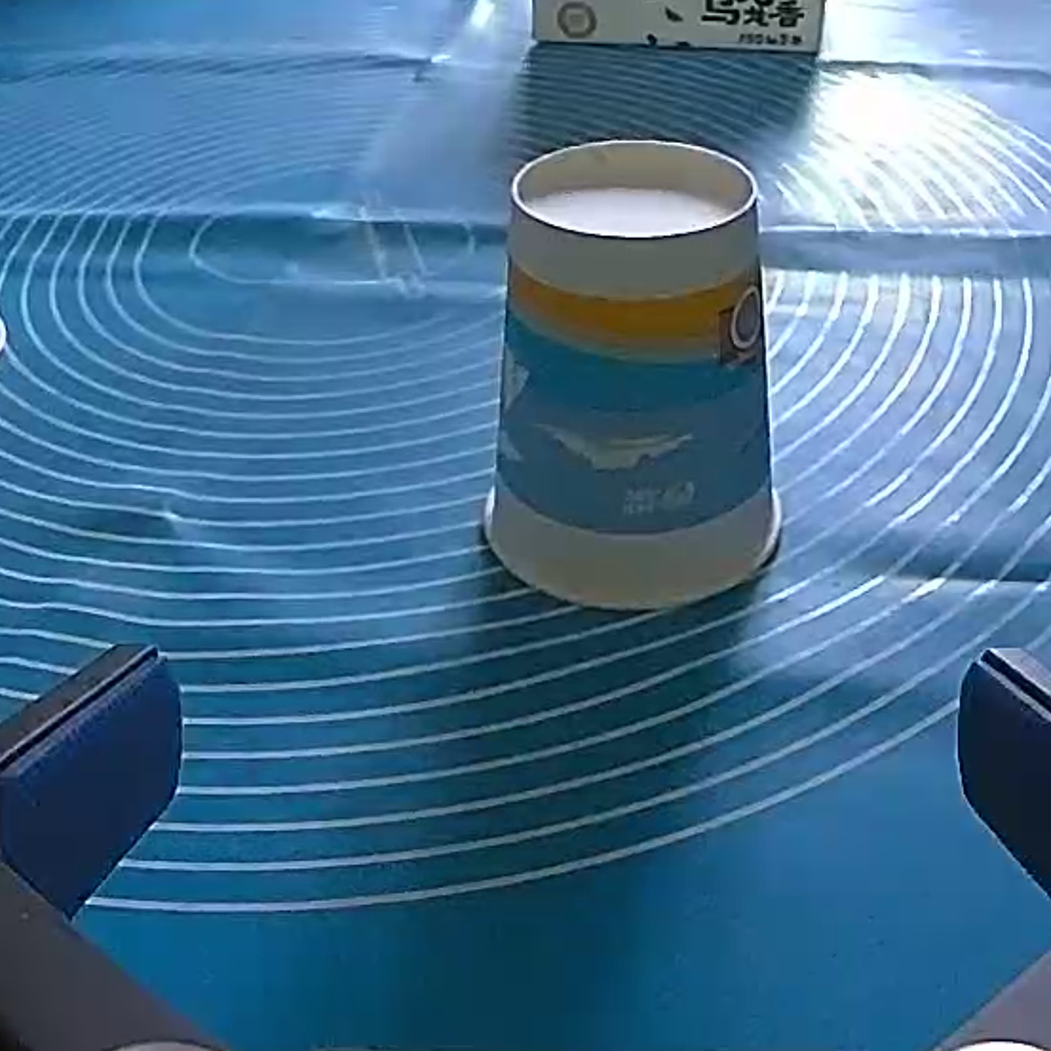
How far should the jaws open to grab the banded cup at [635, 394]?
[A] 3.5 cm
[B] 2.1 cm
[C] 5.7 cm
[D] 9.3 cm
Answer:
C
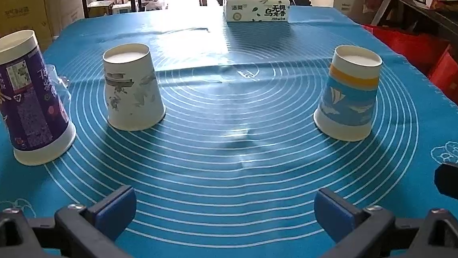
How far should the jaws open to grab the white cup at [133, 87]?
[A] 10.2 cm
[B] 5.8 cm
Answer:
B
